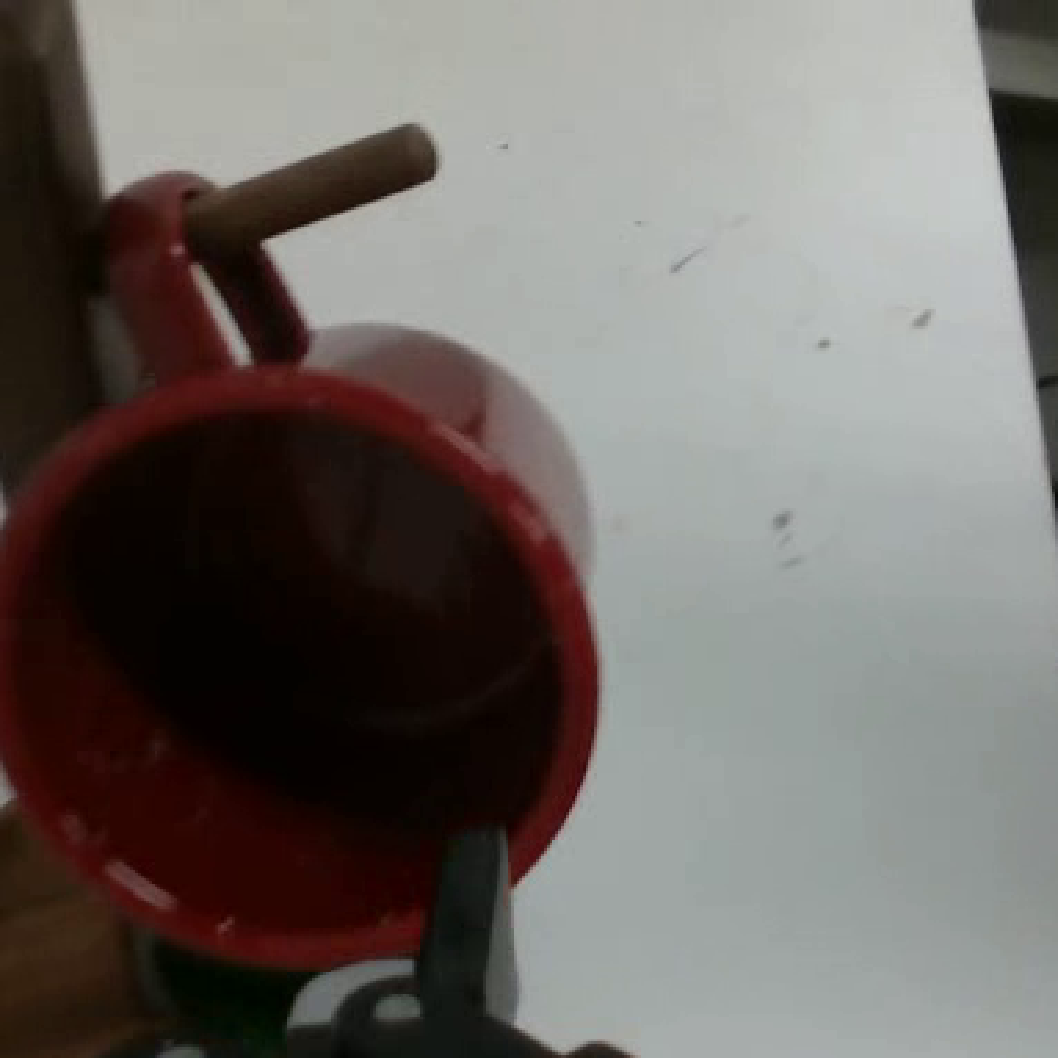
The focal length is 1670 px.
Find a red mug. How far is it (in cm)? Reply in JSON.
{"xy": [285, 650], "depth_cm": 35.5}
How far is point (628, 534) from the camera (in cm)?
62.6
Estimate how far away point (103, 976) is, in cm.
45.9
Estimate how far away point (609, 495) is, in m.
0.637
